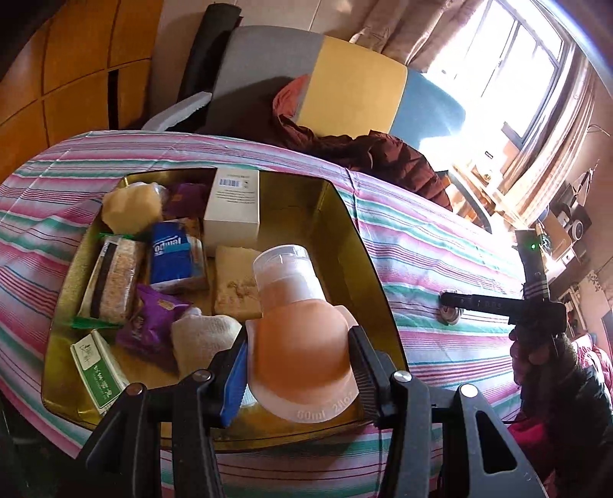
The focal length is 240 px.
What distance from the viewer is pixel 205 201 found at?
235 millimetres

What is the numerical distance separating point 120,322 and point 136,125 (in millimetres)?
1265

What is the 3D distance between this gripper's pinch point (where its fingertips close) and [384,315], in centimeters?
9.1

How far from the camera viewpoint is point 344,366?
103 millimetres

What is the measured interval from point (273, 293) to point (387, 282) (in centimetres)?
20.2

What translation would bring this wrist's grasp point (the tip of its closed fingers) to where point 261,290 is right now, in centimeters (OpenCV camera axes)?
(-2.2, -2.2, 0.1)

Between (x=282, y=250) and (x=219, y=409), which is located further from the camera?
(x=282, y=250)

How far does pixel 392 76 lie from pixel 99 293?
1115mm

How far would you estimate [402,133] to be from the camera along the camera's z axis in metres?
0.834

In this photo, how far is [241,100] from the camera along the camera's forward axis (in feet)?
2.464

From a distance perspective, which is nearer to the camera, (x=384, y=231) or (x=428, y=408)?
(x=428, y=408)

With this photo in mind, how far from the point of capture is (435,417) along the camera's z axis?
60mm

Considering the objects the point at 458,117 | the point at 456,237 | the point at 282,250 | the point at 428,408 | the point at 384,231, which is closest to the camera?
the point at 428,408

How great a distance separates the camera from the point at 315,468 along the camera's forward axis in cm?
13.6

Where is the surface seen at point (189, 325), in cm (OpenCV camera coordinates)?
(-7.8, 4.0, 14.8)

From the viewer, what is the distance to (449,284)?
0.328 meters

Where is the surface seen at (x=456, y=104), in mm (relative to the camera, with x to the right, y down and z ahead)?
(739, -775, 731)

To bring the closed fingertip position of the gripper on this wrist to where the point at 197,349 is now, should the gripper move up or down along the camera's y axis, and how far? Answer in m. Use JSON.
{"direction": "down", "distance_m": 0.019}

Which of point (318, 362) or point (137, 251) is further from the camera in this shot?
point (137, 251)

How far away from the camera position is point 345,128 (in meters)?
0.834

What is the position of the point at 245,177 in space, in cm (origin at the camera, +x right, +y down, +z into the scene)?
(-6.2, -10.1, 24.4)

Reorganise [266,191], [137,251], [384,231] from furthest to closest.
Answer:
[384,231] > [266,191] > [137,251]

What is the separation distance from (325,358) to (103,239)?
23.9 cm

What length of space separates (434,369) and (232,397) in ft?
0.780

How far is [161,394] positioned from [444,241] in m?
0.492

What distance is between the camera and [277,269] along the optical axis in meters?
0.130

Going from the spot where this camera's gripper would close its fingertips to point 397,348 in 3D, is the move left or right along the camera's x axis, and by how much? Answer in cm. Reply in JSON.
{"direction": "right", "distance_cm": 7.6}
